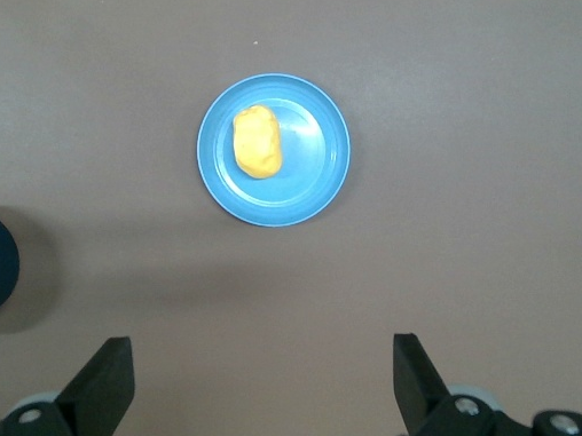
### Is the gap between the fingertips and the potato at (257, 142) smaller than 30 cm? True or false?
False.

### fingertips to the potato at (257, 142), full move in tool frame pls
Go 0.028 m to the left, 0.063 m up and 0.386 m forward.

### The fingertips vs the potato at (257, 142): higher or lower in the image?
The fingertips are lower in the image.

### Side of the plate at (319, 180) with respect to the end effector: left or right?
Right, judging by the image.

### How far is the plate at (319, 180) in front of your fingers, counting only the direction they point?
Looks like 0.423 m.

